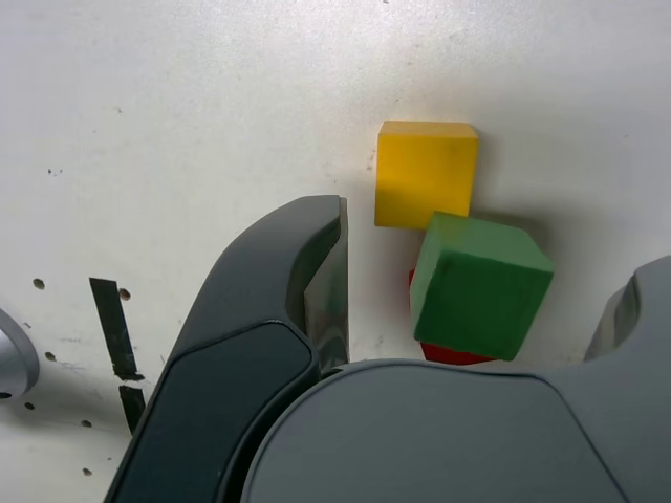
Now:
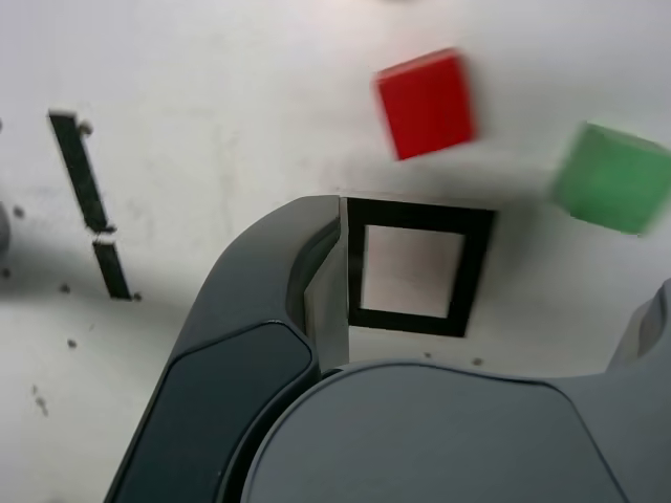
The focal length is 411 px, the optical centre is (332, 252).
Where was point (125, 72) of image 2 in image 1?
[167, 252]
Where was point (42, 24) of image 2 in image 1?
[93, 209]
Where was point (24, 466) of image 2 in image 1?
out of view
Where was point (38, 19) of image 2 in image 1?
[90, 205]
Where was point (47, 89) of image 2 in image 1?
[91, 259]
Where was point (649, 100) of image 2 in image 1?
out of view
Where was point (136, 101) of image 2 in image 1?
[175, 275]
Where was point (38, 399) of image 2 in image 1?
out of view
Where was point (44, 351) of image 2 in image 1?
[58, 476]
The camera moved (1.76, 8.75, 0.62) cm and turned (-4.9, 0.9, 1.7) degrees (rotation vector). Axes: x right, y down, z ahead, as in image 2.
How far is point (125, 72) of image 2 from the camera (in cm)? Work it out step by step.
Same point in image 1: (167, 252)
Lens distortion: small
With the camera's turn undone = (167, 252) rotated by (4.9, -0.9, -1.7) degrees = (158, 222)
Parallax in y = 222 − 72 = 150 px
Pixels from centre = 222 − 252 = -30 px
Depth = (focal length × move down − pixels from centre × move ahead) ÷ parallax = (411 × 8.75 − (-30) × 0.62) ÷ 150 = (3596.25 − (-18.6)) ÷ 150 = 3614.85 ÷ 150 = 24.1 cm
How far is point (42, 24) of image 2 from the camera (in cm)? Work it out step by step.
Same point in image 1: (93, 209)
Lens distortion: small
With the camera's turn undone = (93, 209) rotated by (4.9, -0.9, -1.7) degrees = (80, 180)
Parallax in y = 180 − 24 = 156 px
Pixels from centre = 180 − 252 = -72 px
Depth = (focal length × move down − pixels from centre × move ahead) ÷ parallax = (411 × 8.75 − (-72) × 0.62) ÷ 156 = (3596.25 − (-44.64)) ÷ 156 = 3640.89 ÷ 156 = 23.3 cm
